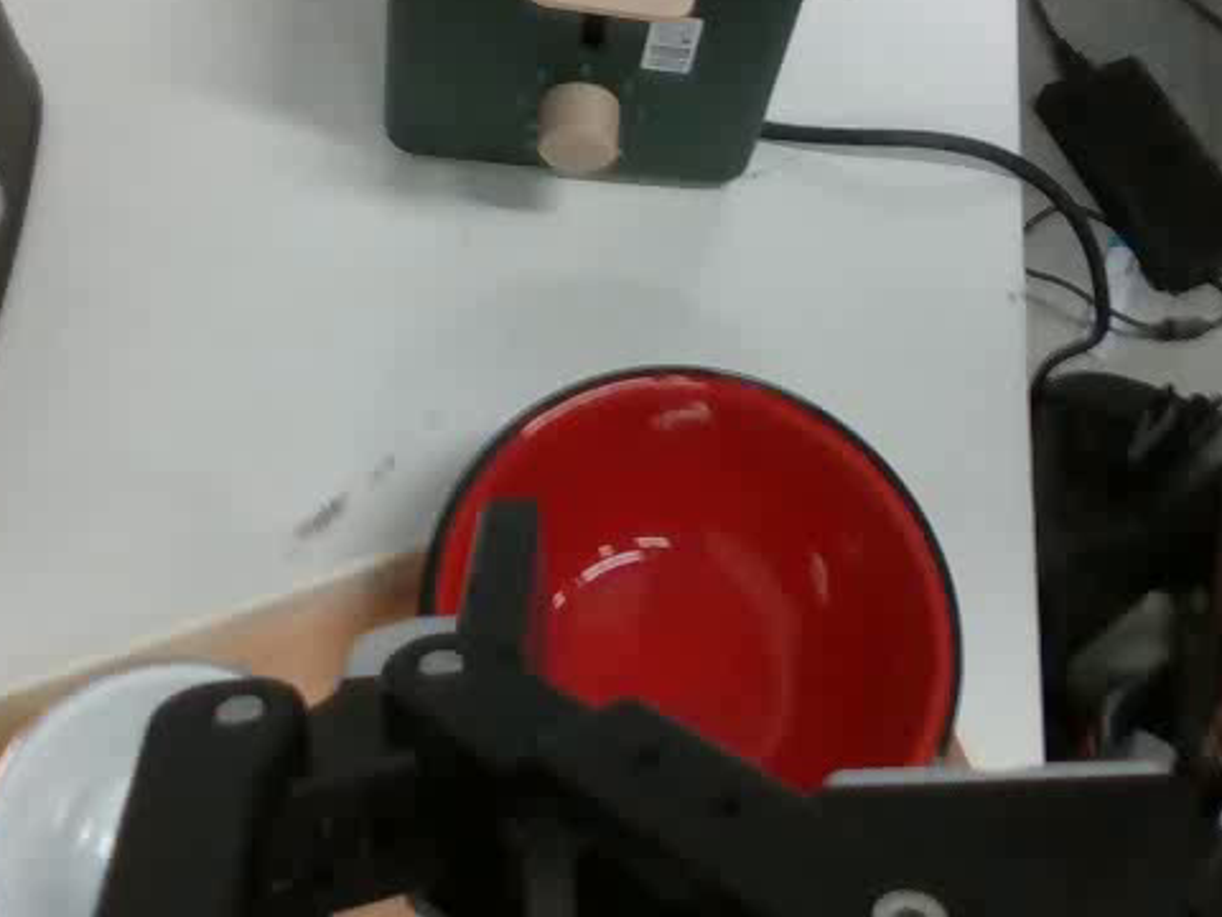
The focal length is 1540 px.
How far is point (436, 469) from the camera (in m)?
0.51
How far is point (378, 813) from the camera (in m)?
0.13
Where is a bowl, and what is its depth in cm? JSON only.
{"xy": [747, 579], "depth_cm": 50.3}
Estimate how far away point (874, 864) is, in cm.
10.0
